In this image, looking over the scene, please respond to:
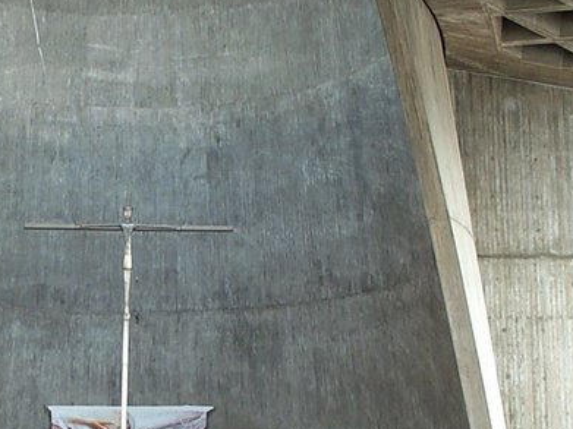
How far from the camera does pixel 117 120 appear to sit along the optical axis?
760 inches

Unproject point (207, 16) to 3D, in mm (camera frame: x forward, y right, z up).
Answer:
(19248, -1024, 2551)

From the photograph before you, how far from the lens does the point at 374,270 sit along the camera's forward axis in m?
17.5

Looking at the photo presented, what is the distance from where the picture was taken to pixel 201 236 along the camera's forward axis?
19255 mm

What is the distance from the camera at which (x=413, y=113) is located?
16099 mm

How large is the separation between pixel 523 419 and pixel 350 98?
4.23 meters

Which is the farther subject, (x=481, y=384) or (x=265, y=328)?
(x=265, y=328)

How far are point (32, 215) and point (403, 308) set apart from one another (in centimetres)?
514

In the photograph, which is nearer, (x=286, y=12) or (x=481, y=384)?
(x=481, y=384)

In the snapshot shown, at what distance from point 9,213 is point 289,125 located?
3742 mm

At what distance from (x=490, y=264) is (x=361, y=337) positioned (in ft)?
5.69

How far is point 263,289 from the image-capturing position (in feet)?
62.0

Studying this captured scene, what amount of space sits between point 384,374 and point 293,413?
1.78m

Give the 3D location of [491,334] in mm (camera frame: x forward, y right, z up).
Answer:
(17590, 2370, -1401)

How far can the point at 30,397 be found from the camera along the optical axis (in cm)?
1906

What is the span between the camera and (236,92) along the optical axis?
19.1 meters

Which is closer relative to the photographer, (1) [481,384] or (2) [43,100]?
(1) [481,384]

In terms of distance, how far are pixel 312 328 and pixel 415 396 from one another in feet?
6.51

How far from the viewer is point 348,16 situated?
17742 millimetres

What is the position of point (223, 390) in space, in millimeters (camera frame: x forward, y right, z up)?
(19213, -814, -2277)

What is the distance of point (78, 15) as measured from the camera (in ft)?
62.9
